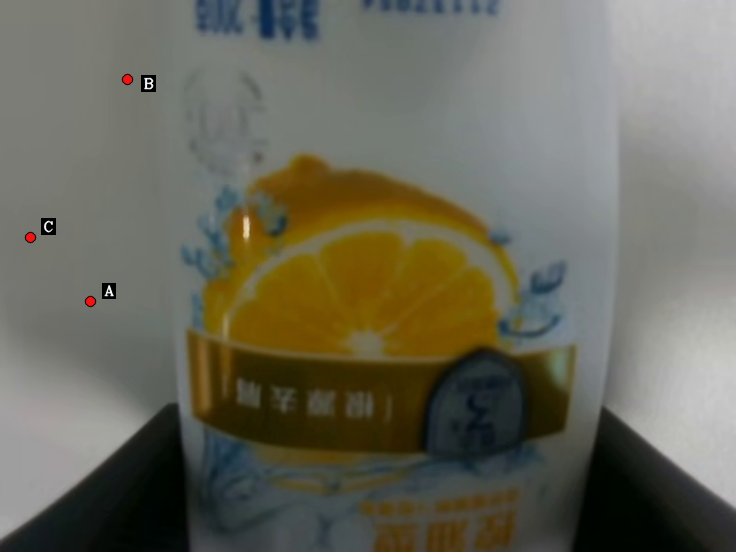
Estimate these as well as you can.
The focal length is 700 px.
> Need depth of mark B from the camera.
107 millimeters
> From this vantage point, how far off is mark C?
118 millimeters
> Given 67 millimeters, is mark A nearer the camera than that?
no
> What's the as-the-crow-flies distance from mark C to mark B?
32 millimeters
